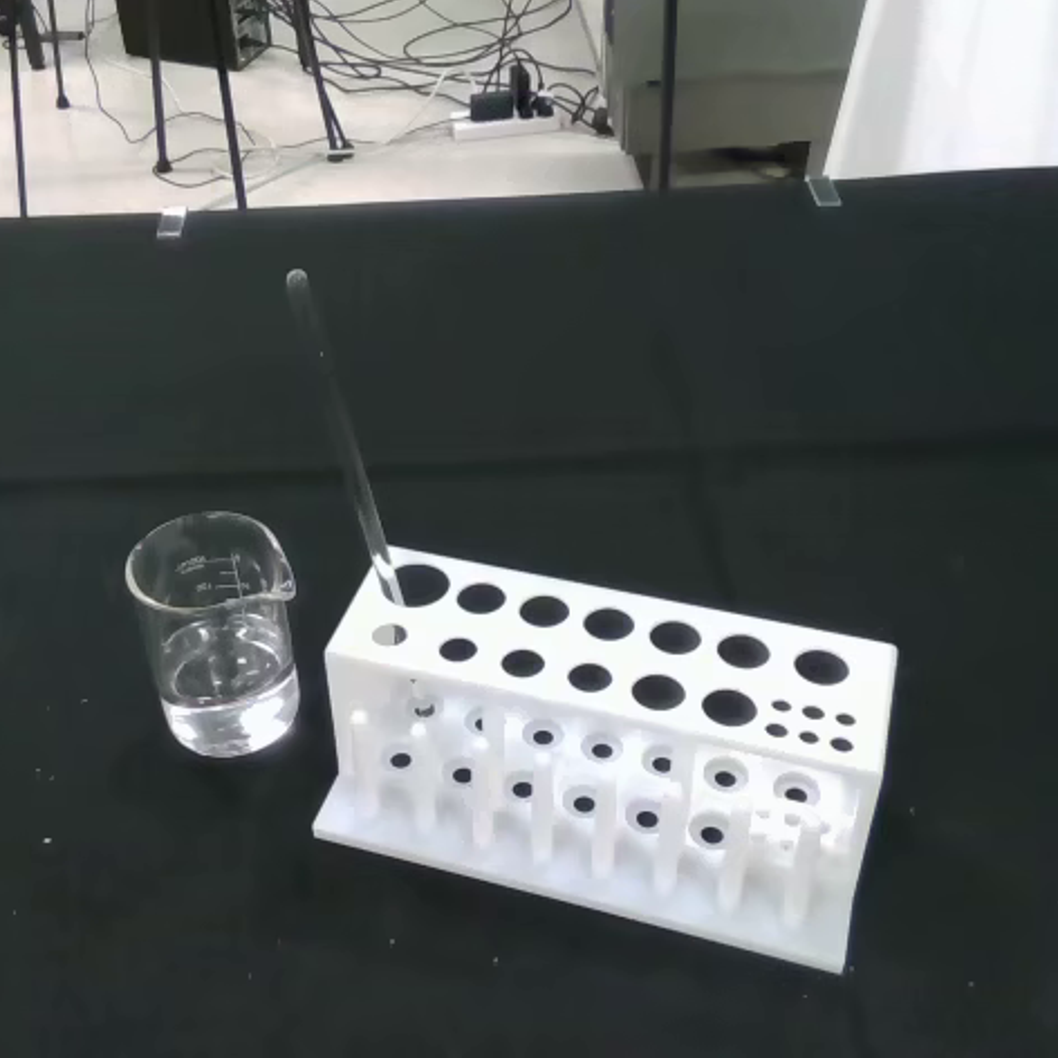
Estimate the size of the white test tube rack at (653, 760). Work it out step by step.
True size ~ 22.7 cm
Edge pixels: (333, 701), (874, 811)
Size in the image = sqrt((874 - 333)**2 + (811 - 701)**2) = 552 px
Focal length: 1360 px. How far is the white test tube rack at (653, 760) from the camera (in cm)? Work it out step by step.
Distance = focal length * true size / size in the image = 1360 * 22.7 / 552 = 55.9 cm
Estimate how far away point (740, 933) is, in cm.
56.2
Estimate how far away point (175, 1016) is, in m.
0.545
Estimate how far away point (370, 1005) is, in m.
0.546
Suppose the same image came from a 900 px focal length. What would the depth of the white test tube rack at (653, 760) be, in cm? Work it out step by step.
Distance = focal length * true size / size in the image = 900 * 22.7 / 552 = 37.0 cm
